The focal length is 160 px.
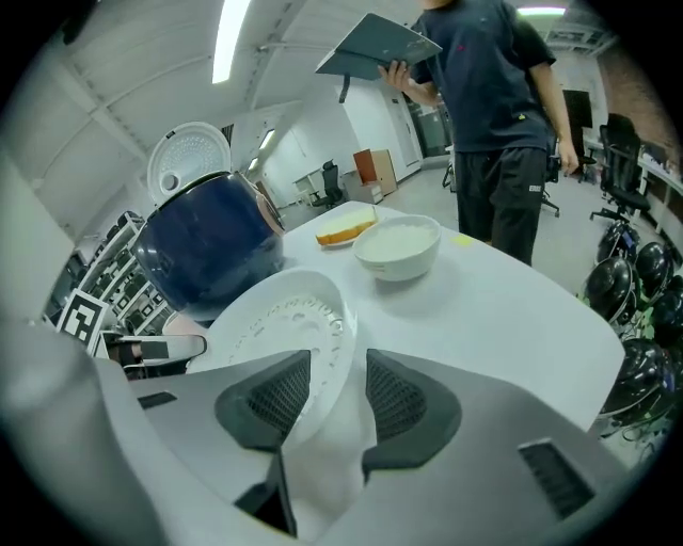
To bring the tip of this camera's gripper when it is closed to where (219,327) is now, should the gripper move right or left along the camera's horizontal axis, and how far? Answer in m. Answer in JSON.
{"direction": "left", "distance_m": 0.142}

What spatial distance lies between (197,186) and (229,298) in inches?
6.99

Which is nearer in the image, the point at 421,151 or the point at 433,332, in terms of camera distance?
the point at 433,332

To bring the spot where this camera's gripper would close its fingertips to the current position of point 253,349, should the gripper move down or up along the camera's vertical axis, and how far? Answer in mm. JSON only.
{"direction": "down", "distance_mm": 40}

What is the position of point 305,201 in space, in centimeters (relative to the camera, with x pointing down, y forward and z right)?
(-165.8, 368.6, -79.7)

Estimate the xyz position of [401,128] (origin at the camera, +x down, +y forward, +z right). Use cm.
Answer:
(-345.7, 304.8, 154.4)

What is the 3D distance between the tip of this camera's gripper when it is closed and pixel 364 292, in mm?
86

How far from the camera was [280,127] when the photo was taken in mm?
3335

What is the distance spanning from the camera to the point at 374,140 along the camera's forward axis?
2673 millimetres

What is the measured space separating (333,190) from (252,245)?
10.278 feet

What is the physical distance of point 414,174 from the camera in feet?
11.820

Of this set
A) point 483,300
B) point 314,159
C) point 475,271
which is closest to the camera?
point 483,300

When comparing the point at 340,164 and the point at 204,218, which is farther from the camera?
the point at 340,164

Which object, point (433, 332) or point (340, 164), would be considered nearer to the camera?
point (433, 332)

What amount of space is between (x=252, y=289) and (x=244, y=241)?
0.278 feet

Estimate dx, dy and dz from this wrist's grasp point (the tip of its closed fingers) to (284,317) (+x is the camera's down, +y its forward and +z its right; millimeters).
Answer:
(4, 75, -57)

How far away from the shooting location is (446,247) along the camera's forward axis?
17.6 cm

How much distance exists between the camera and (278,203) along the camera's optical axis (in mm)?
5420

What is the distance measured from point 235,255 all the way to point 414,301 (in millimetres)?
246

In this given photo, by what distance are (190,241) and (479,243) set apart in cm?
37.3

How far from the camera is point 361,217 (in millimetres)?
310

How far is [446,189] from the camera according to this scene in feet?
7.289

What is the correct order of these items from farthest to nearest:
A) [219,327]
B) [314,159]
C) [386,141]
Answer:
1. [314,159]
2. [386,141]
3. [219,327]

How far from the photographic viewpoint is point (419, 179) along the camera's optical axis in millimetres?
3095

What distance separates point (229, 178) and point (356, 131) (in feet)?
10.828

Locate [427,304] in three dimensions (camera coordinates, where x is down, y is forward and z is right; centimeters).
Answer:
(3.1, 13.2, 7.9)

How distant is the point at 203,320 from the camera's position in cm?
23.5
